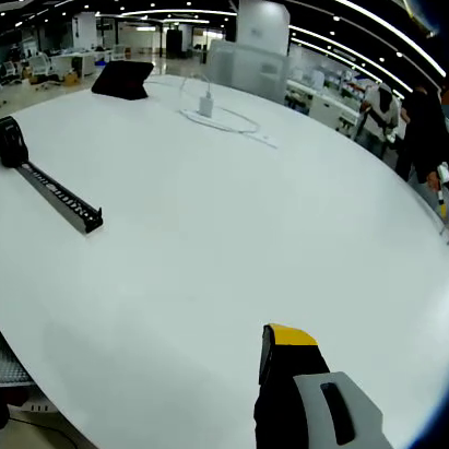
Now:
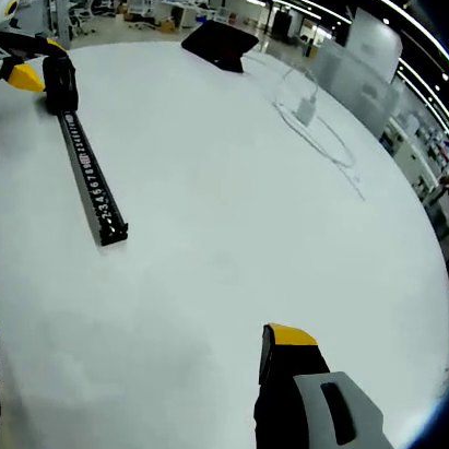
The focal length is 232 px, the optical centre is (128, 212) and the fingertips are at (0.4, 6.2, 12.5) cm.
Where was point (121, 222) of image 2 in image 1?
[94, 211]
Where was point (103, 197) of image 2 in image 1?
[75, 203]
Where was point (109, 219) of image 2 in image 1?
[86, 213]
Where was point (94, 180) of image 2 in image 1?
[64, 196]
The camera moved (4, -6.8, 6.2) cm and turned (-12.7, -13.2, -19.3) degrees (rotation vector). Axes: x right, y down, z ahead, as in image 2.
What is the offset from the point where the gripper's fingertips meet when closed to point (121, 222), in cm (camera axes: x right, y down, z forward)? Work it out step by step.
Same point in image 1: (94, 211)
Lens distortion: small
With the camera's turn undone = (94, 211) rotated by (12.7, 13.2, 19.3) degrees = (158, 157)
Disparity in y = 157 - 222 = -65 px
Pixels from centre = 157 - 212 = -55 px
Depth = (focal length · move down - pixels from centre · move ahead) / disparity = (232 · (-6.8) - (-55) · 6.2) / (-65) = (-1577.6 - (-341)) / (-65) = -1236.6 / (-65) = 19.0 cm
Right of the camera = (x - centre x) · depth / focal length = (121 - 128) · 19.0 / 232 = -0.6 cm
Down from the camera = (y - centre y) · depth / focal length = (222 - 212) · 19.0 / 232 = 0.8 cm
From the fingertips = (right, down, depth) - fingertips = (-0.6, 0.8, 19.0) - (0.4, 6.2, 12.5) = (-1.0, -5.4, 6.5) cm
If I closed now, would that point be between the fingertips? no
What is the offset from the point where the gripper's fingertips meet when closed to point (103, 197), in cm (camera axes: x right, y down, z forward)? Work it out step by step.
Same point in image 1: (75, 203)
Lens distortion: small
With the camera's turn undone = (75, 203) rotated by (12.7, 13.2, 19.3) degrees = (142, 143)
Disparity in y = 143 - 197 = -54 px
Pixels from centre = 143 - 212 = -69 px
Depth = (focal length · move down - pixels from centre · move ahead) / disparity = (232 · (-6.8) - (-69) · 6.2) / (-54) = (-1577.6 - (-427.8)) / (-54) = -1149.8 / (-54) = 21.3 cm
Right of the camera = (x - centre x) · depth / focal length = (103 - 128) · 21.3 / 232 = -2.3 cm
Down from the camera = (y - centre y) · depth / focal length = (197 - 212) · 21.3 / 232 = -1.4 cm
From the fingertips = (right, down, depth) - fingertips = (-2.3, -1.4, 21.3) - (0.4, 6.2, 12.5) = (-2.7, -7.6, 8.8) cm
If I closed now, would that point be between the fingertips? no
